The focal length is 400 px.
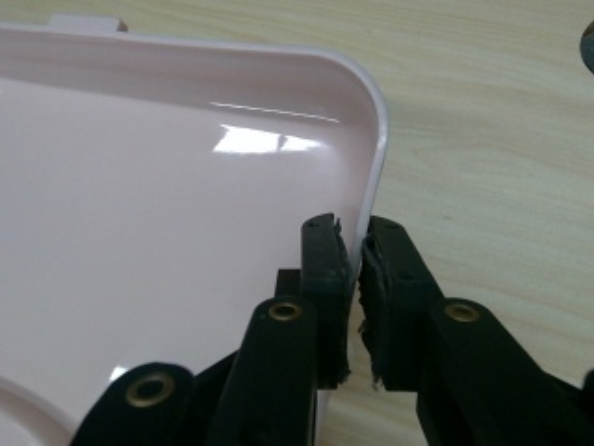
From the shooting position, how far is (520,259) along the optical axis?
0.651ft

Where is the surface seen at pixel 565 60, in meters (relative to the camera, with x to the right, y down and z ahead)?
(0.149, -0.090, 0.216)

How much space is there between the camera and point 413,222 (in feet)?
0.708

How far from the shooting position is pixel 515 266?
0.198 m

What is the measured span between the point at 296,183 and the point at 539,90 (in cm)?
14.9

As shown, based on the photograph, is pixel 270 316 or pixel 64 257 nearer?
pixel 270 316

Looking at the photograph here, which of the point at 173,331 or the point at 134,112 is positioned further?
the point at 134,112

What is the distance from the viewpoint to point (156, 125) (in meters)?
0.204

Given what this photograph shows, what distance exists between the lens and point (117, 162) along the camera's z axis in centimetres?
20.7

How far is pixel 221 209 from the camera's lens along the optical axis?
189 mm

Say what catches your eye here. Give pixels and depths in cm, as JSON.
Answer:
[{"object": "pink lid", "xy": [151, 186], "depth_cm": 20.0}]

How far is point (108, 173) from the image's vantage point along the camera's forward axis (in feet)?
0.679

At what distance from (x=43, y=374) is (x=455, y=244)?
0.213m

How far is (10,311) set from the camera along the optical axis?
20.7 centimetres

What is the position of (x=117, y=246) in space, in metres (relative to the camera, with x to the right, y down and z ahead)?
(-0.087, 0.011, 0.199)

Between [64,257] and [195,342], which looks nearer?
[195,342]

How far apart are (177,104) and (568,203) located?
0.204 metres

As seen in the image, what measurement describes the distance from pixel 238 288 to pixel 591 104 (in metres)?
0.206
